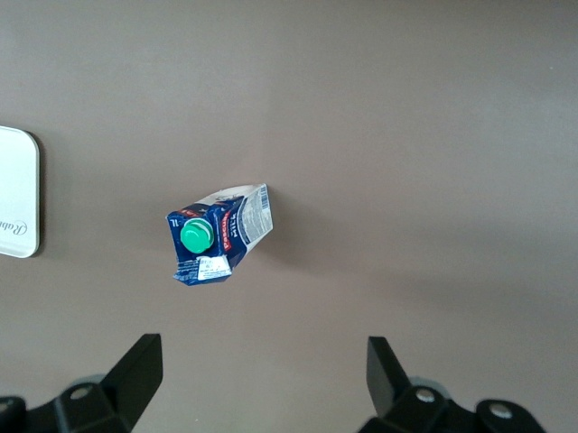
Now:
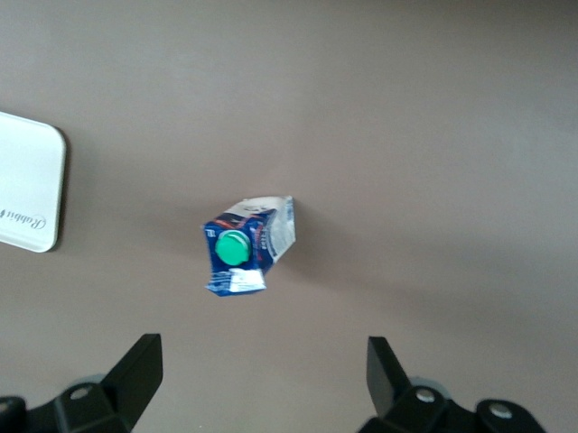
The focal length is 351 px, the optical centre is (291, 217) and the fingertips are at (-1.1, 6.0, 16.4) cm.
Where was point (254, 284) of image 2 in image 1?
[220, 271]
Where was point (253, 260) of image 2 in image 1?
[217, 246]
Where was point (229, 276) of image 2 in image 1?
[197, 265]
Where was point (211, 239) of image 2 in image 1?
[175, 229]
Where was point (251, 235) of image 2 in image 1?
[214, 222]
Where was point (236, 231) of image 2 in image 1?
[199, 219]
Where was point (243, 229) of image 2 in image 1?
[206, 216]
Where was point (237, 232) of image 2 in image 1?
[199, 219]
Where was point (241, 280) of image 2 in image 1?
[207, 267]
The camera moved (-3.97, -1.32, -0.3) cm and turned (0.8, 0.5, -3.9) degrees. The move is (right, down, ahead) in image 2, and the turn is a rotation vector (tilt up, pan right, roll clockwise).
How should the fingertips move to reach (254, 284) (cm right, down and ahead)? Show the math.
Match in image 1: (220, 271)
Lens distortion: small
Corrected for the turn = (220, 271) rotated by (-0.8, -0.5, 3.9) degrees = (213, 271)
Parallax in x = 213 − 254 = -41 px
Pixels from centre = 213 − 291 = -78 px
Depth = (focal length × move right − pixels from centre × move ahead) ÷ parallax = (351 × (-3.97) − (-78) × (-0.3)) ÷ (-41) = (-1393.47 − 23.4) ÷ (-41) = -1416.87 ÷ (-41) = 34.6 cm
Right of the camera = (x − centre x) × depth ÷ focal length = (254 − 291) × 34.6 ÷ 351 = -3.6 cm
Down from the camera = (y − centre y) × depth ÷ focal length = (284 − 217) × 34.6 ÷ 351 = 6.6 cm
From the fingertips = (right, down, depth) − fingertips = (-3.6, 6.6, 34.6) − (-1.1, 6.0, 16.4) = (-2.5, 0.6, 18.2) cm
Would the fingertips close on that exact spot? no
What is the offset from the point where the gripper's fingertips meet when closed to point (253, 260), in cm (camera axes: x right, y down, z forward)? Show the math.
Match in image 1: (217, 246)
Lens distortion: small
Corrected for the turn = (217, 246) rotated by (-0.8, -0.5, 3.9) degrees = (212, 246)
Parallax in x = 212 − 253 = -41 px
Pixels from centre = 212 − 291 = -79 px
Depth = (focal length × move right − pixels from centre × move ahead) ÷ parallax = (351 × (-3.97) − (-79) × (-0.3)) ÷ (-41) = (-1393.47 − 23.7) ÷ (-41) = -1417.17 ÷ (-41) = 34.6 cm
Right of the camera = (x − centre x) × depth ÷ focal length = (253 − 291) × 34.6 ÷ 351 = -3.7 cm
Down from the camera = (y − centre y) × depth ÷ focal length = (260 − 217) × 34.6 ÷ 351 = 4.2 cm
From the fingertips = (right, down, depth) − fingertips = (-3.7, 4.2, 34.6) − (-1.1, 6.0, 16.4) = (-2.6, -1.8, 18.2) cm
Would the fingertips close on that exact spot? no
